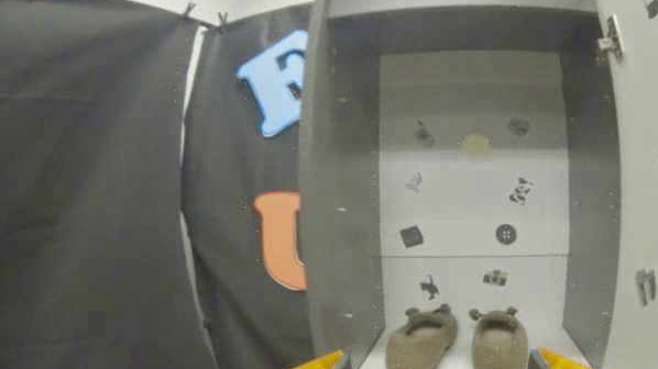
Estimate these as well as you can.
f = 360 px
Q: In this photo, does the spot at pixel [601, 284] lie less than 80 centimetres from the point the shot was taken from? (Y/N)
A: Y
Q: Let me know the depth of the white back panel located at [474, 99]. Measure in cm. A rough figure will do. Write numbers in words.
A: sixty-two centimetres
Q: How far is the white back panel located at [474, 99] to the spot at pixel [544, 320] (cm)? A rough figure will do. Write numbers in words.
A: fifty centimetres
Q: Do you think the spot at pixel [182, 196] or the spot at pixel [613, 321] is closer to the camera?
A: the spot at pixel [613, 321]
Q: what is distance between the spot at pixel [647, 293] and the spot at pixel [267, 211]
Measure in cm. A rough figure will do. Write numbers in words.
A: ninety-six centimetres
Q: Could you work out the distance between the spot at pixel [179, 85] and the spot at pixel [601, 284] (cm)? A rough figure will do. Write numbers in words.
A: one hundred thirty-seven centimetres
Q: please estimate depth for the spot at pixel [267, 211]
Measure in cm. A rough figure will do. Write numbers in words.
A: one hundred six centimetres
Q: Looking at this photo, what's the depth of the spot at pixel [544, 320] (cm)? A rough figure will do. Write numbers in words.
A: fifty-three centimetres
